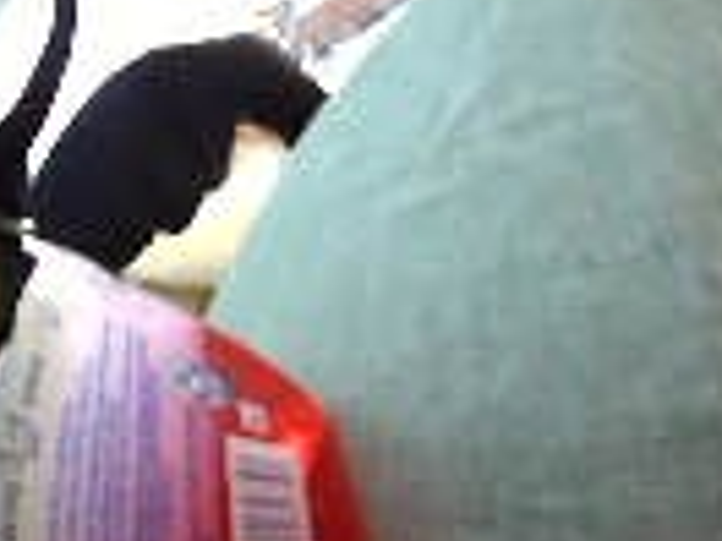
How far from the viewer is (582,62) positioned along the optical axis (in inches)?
5.55

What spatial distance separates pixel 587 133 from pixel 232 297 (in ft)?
0.568

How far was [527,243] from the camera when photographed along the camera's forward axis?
12.4cm

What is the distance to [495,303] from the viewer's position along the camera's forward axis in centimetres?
12.2

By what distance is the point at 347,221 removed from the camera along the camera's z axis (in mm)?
184

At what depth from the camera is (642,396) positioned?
0.084 m

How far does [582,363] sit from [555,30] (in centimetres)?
14.1

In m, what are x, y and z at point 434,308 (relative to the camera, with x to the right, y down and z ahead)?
(0.022, 0.012, 0.134)

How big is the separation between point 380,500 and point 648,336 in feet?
0.260

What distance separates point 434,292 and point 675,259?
0.071 m

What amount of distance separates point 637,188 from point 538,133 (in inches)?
1.74

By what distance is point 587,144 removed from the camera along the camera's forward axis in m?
0.125

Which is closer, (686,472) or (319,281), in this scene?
(686,472)

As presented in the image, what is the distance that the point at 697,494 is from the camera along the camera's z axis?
6.6cm

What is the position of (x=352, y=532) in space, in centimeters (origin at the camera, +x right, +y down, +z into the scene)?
(-0.3, 7.1, 10.8)

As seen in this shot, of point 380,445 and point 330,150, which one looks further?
point 330,150

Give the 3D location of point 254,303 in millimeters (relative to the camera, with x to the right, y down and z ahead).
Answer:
(-48, 15, 199)

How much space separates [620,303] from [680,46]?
0.320 ft

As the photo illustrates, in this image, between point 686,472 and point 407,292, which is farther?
point 407,292

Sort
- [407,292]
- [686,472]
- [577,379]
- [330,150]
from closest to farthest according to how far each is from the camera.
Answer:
[686,472] < [577,379] < [407,292] < [330,150]

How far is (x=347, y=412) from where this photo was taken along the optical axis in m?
0.134

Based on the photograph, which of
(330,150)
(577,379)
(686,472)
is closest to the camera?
(686,472)

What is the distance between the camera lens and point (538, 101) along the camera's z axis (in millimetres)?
147
